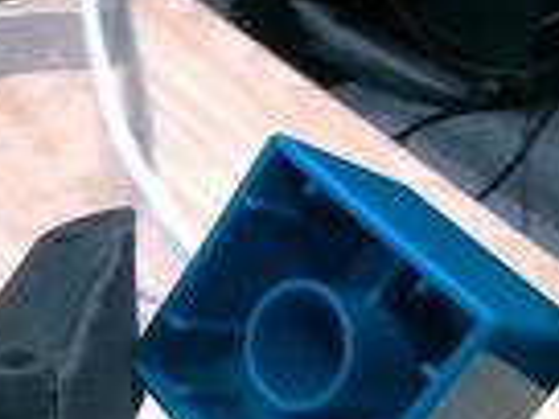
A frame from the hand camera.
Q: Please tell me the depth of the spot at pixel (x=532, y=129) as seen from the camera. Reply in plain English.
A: From the lens, the spot at pixel (x=532, y=129) is about 1.79 m away.
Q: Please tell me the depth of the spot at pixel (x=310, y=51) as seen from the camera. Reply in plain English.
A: From the lens, the spot at pixel (x=310, y=51) is about 1.86 m away.
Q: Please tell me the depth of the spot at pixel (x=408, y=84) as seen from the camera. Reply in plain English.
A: From the lens, the spot at pixel (x=408, y=84) is about 1.83 m away.
